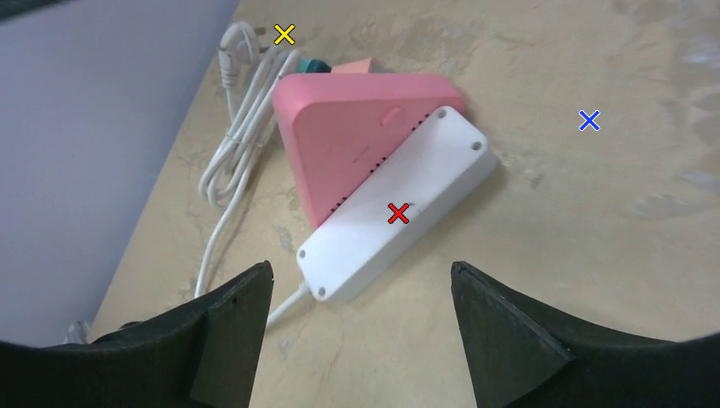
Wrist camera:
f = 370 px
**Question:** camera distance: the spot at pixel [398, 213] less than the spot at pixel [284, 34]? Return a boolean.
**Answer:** True

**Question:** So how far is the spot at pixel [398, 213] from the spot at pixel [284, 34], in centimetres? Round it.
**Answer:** 31cm

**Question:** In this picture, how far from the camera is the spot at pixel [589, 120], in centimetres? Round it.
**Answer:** 22cm

